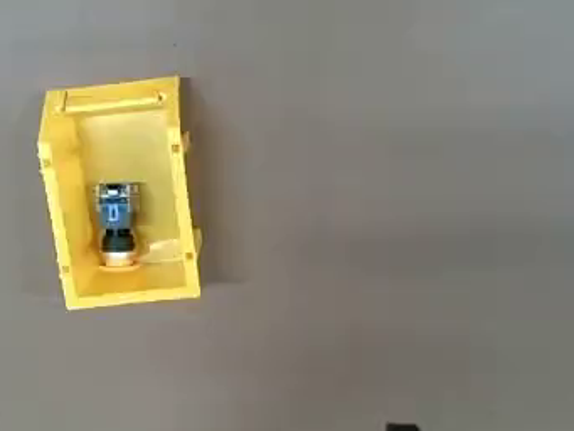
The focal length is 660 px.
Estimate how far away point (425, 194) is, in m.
0.60
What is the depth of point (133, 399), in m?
0.65
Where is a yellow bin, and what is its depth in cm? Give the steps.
Pixel: (71, 271)
Endpoints: (107, 85), (132, 304)
Size in the image = sqrt((132 - 107)^2 + (304 - 85)^2) = 220 px
Actual size: about 18.6 cm
Distance = focal length * actual size / size in the image = 660 * 18.6 / 220 = 55.8 cm
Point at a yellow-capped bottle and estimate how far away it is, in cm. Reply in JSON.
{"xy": [115, 224], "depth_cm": 56.1}
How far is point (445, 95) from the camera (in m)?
0.57
